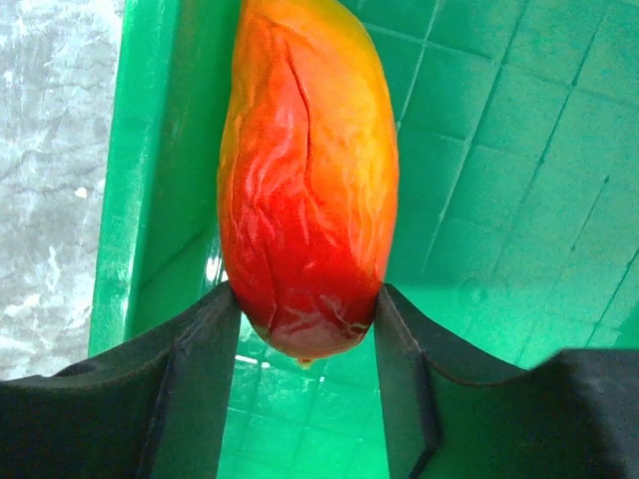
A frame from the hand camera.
Question: Does point <115, 175> or point <412, 64> sit farther from the camera?
Answer: point <412, 64>

Question: Is point <346, 395> more distant from the camera than 30 centimetres?
Answer: no

Question: Is point <346, 280> more than 20 centimetres from where the picture was taken?
Answer: no

Question: Could you work out the distance between point <193, 84> and point <412, 64>?
Answer: 8 centimetres

Question: Quick one: depth of point <193, 84>?
Answer: 11 centimetres

